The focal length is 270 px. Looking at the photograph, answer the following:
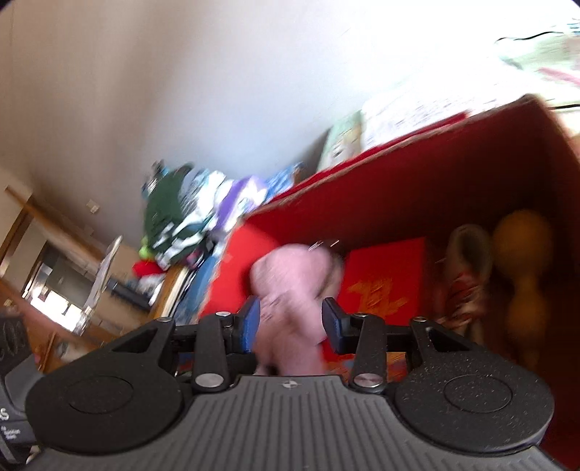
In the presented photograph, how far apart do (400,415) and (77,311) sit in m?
4.31

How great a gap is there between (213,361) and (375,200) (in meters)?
0.18

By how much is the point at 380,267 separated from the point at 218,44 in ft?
1.86

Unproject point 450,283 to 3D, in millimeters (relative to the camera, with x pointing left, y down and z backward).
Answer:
(-120, 36, -176)

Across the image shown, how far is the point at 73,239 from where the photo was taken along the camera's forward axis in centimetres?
162.3

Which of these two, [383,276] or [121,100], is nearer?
[383,276]

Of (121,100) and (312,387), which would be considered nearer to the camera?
(312,387)

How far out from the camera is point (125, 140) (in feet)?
2.62

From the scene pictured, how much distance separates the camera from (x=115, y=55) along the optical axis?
507mm

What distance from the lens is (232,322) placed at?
9.7 centimetres

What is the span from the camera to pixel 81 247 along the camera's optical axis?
5.248ft

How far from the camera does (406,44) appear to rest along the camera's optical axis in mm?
386

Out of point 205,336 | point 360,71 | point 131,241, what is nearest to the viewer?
point 205,336

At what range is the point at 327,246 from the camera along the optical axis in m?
0.27

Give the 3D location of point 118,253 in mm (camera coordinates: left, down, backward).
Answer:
(766, 78, -1023)

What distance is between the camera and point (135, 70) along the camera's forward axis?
1.807 feet

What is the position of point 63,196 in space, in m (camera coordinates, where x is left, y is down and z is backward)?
(1.576, -0.271, -1.357)

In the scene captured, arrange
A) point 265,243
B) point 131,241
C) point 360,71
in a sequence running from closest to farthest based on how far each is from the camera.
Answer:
point 265,243, point 360,71, point 131,241

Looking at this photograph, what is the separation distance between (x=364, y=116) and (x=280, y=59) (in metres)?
0.22

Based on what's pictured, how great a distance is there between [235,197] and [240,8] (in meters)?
0.43

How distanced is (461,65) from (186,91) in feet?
2.09

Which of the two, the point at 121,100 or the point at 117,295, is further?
the point at 117,295

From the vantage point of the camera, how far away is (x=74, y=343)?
7.519ft
